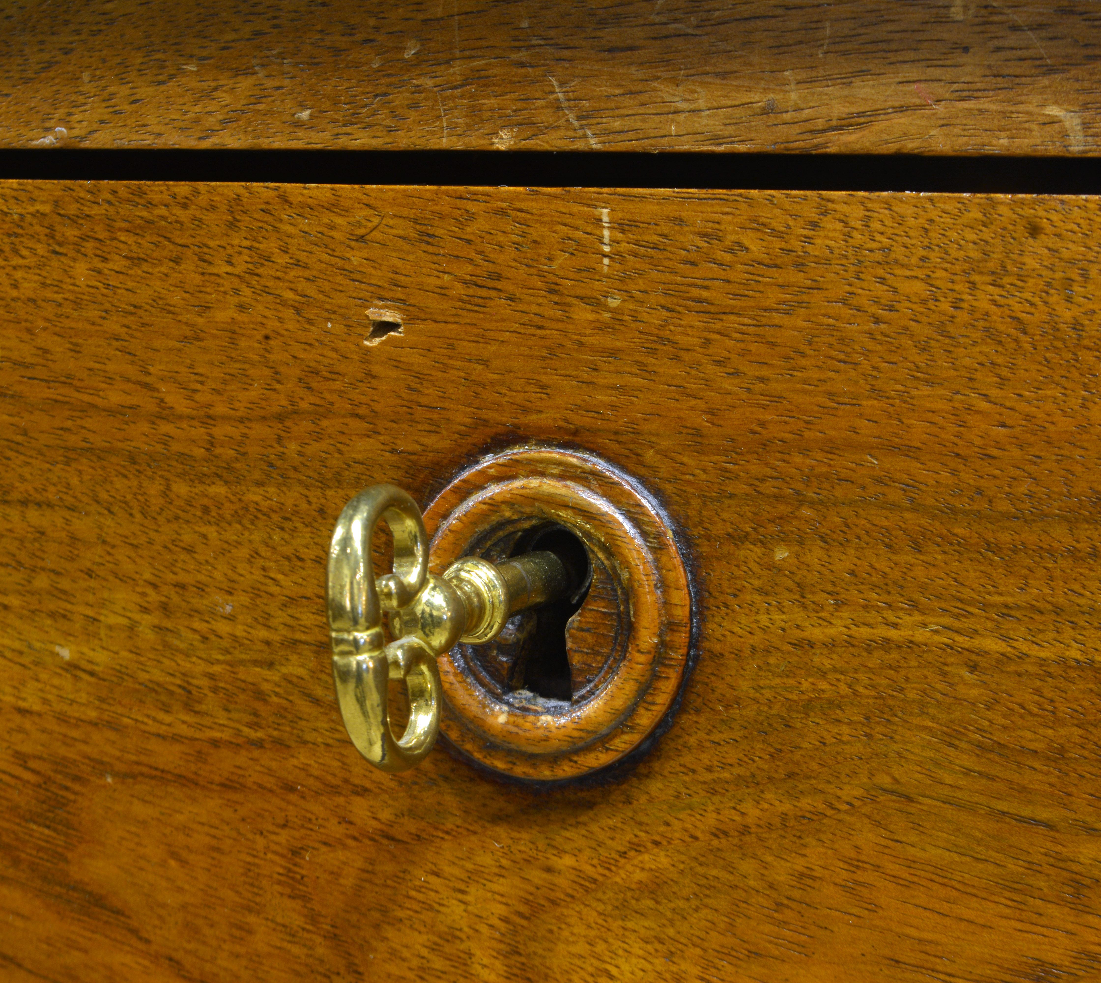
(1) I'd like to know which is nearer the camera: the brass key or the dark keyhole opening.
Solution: the brass key
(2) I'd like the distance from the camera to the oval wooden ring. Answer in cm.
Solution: 15.9 cm
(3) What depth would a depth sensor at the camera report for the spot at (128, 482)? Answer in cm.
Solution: 17.7 cm
